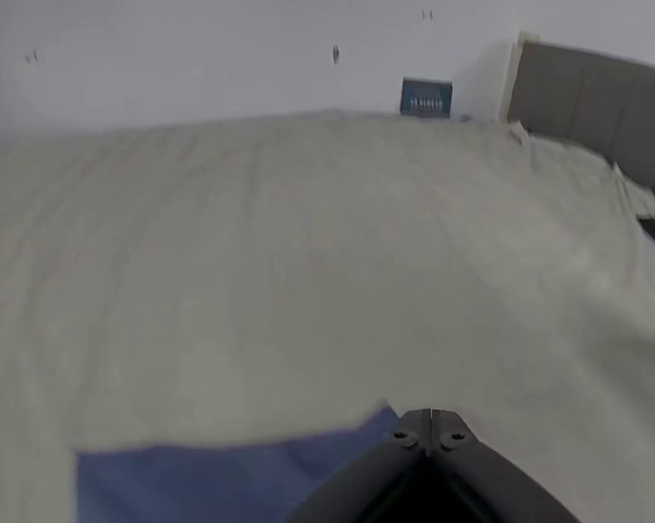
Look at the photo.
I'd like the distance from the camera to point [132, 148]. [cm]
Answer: 75.4 centimetres.
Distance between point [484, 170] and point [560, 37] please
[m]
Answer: 0.919 metres.
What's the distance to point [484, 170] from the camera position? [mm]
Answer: 640 millimetres.
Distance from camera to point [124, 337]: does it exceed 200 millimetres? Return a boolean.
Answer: True
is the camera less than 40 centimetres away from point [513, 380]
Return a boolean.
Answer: True
